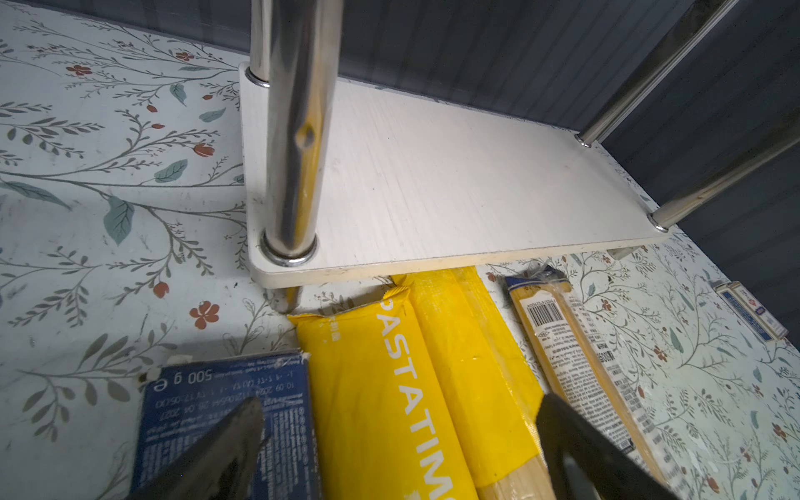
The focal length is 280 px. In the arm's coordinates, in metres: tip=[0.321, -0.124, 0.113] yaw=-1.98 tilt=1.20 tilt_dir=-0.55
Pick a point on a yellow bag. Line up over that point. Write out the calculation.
Yellow bag: pixel (487, 381)
Spot straight below the gripper: (352, 442)
Offset right in the picture ≈ 0.092 m
Offset up in the picture ≈ 0.039 m
Picture right, in the arm's axes = (cos(yaw), sin(yaw)) = (cos(-1.98), sin(-1.98)) = (-0.398, -0.917)
Picture up, in the arm's axes = (-sin(yaw), cos(yaw)) = (0.917, -0.398)
Move = offset right * picture right + offset up * picture up = 0.092 * (-0.398, -0.917) + 0.039 * (0.917, -0.398) = (-0.001, -0.100) m
New position = tip + move = (0.321, -0.124) + (-0.001, -0.100) = (0.320, -0.224) m
Distance to move = sqrt((-0.001)^2 + (-0.100)^2) = 0.100 m
Lined up already (within 0.02 m)? 0.100 >= 0.02, so no
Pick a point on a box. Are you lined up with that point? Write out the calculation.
Box: pixel (196, 391)
Spot straight below the gripper: (352, 442)
Offset right in the picture ≈ -0.077 m
Offset up in the picture ≈ 0.015 m
Picture right, in the arm's axes = (cos(yaw), sin(yaw)) = (cos(-1.98), sin(-1.98)) = (-0.398, -0.917)
Picture up, in the arm's axes = (-sin(yaw), cos(yaw)) = (0.917, -0.398)
Move = offset right * picture right + offset up * picture up = -0.077 * (-0.398, -0.917) + 0.015 * (0.917, -0.398) = (0.044, 0.065) m
New position = tip + move = (0.321, -0.124) + (0.044, 0.065) = (0.365, -0.059) m
Distance to move = sqrt(0.044^2 + 0.065^2) = 0.078 m
Lined up (within 0.02 m)? 0.078 >= 0.02, so no
